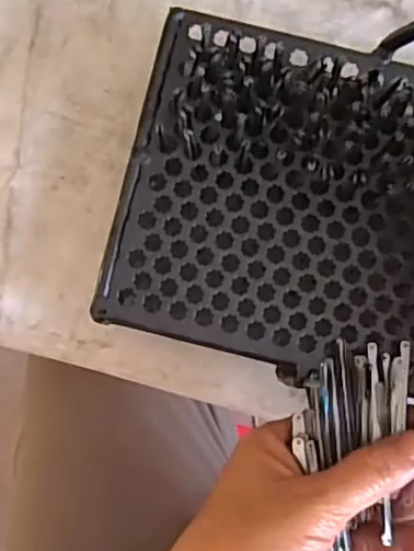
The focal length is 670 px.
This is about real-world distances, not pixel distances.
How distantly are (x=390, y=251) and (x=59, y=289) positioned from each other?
0.17 m

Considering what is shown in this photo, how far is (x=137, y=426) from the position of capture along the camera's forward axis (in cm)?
42.9

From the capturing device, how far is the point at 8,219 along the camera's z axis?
35.6 centimetres

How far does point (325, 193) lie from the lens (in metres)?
0.30

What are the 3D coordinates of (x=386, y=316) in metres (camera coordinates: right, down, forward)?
(0.079, 0.019, 0.295)

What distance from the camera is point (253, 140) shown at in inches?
11.89

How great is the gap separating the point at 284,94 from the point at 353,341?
113 millimetres

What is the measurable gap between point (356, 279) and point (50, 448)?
0.23 metres

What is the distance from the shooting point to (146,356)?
35.0cm

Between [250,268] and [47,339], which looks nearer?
[250,268]

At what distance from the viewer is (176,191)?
29.6 cm

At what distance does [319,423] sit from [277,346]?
0.04m

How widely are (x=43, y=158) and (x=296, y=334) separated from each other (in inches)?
6.67

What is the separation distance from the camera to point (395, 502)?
276mm

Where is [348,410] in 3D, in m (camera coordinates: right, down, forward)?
(0.060, 0.058, 0.281)

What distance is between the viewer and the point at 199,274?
0.29 metres

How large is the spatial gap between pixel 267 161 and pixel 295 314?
2.73 inches

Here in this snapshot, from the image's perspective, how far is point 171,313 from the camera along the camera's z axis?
0.29m

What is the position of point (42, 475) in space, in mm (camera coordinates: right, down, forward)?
(-103, 126, 406)
